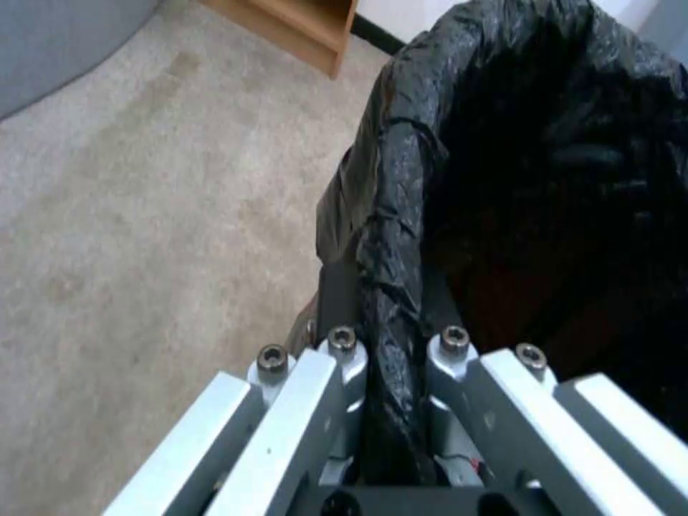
distance from camera to the spot at (630,335)?
Roughly 20.4 cm.
distance from camera to the spot at (455,125)?
Roughly 14.8 cm.
distance from camera to the spot at (411,208)?
Roughly 10.3 cm.
distance from camera to the spot at (556,212)?
Roughly 19.7 cm.
